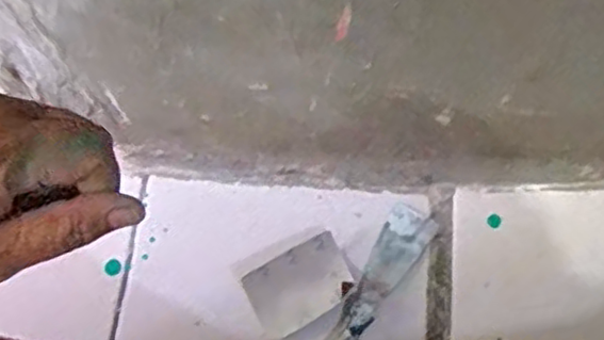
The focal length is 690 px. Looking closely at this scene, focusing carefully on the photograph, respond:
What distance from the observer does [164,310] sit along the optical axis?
691 mm

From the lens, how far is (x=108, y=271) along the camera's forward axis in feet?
2.345

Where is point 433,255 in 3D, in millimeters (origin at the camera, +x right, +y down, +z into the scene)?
(131, 85, 685)

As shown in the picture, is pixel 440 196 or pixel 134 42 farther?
pixel 440 196

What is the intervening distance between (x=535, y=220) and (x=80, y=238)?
1.656ft

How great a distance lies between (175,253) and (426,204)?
26.4 cm

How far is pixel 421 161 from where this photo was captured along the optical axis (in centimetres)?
66.7

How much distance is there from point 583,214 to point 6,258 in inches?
21.61

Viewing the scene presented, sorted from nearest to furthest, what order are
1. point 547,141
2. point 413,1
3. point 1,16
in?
point 413,1, point 1,16, point 547,141

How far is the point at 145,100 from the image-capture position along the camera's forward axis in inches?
24.50

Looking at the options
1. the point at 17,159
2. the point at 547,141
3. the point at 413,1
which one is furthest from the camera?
the point at 547,141

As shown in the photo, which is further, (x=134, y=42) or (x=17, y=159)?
(x=134, y=42)

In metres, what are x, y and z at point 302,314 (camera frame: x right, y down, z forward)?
(0.000, 0.140, 0.670)

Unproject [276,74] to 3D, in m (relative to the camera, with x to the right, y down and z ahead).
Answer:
(-0.020, -0.076, 0.553)

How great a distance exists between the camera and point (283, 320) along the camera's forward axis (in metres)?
0.672

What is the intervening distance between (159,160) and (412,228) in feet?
0.896

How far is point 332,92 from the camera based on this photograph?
565 mm

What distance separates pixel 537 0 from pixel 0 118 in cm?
31.5

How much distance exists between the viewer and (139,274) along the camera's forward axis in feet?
2.330

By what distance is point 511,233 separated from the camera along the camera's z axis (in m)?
0.675

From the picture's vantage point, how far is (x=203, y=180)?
744mm

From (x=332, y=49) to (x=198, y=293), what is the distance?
308 mm
